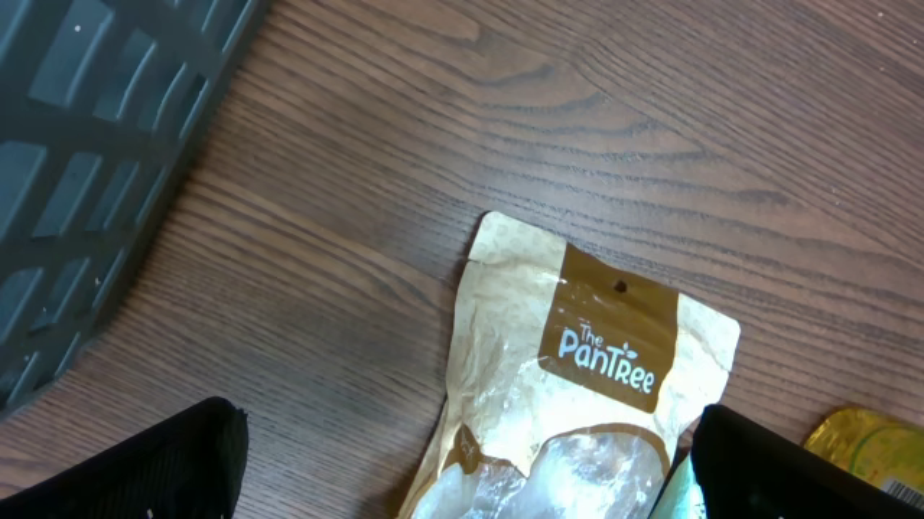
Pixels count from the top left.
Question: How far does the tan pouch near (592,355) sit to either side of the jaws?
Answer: 0.060 m right.

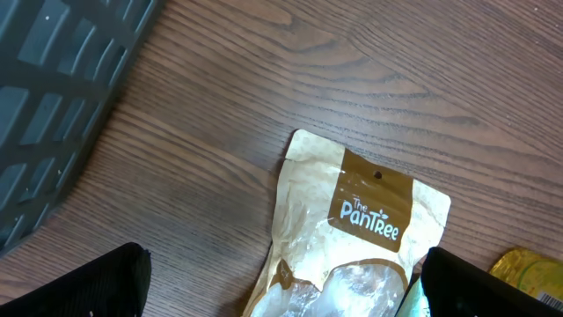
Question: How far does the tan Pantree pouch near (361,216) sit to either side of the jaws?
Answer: 0.060 m right.

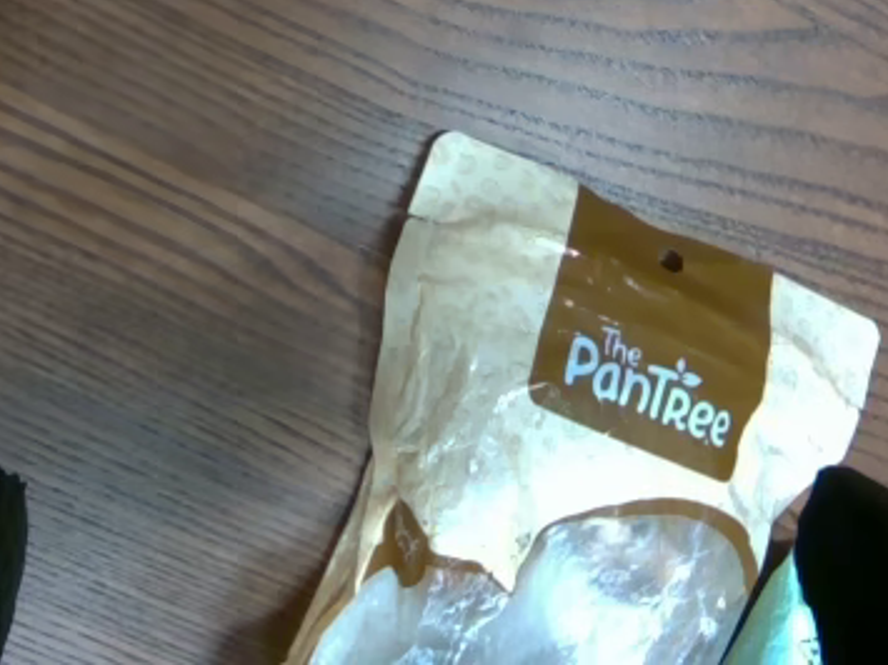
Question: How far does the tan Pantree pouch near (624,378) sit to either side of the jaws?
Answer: 0.060 m right.

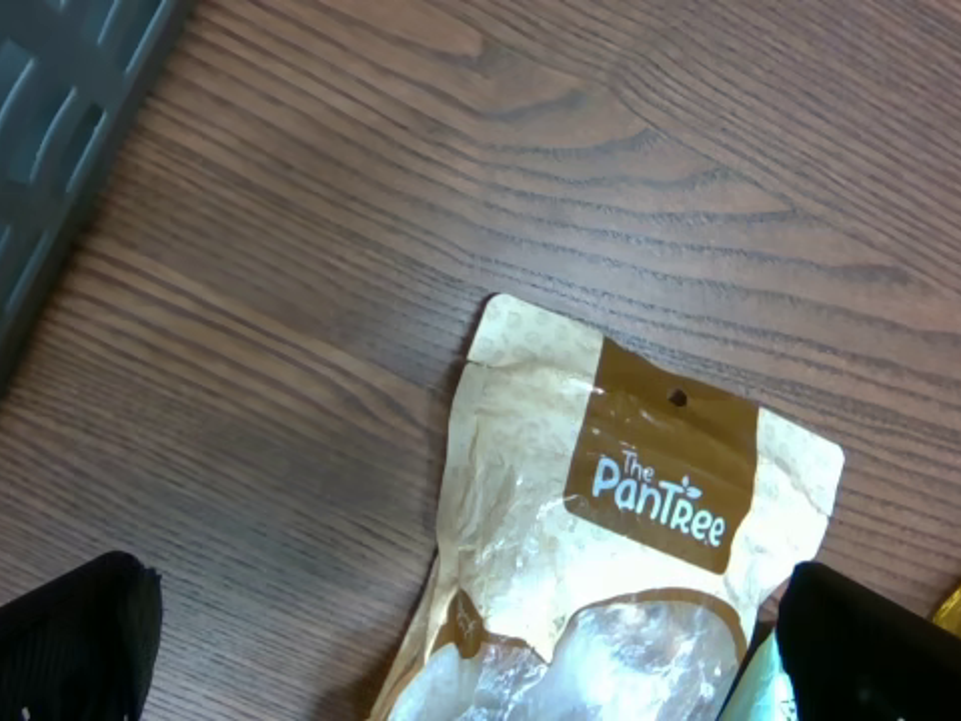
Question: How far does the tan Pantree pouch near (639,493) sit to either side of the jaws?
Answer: 0.060 m right.

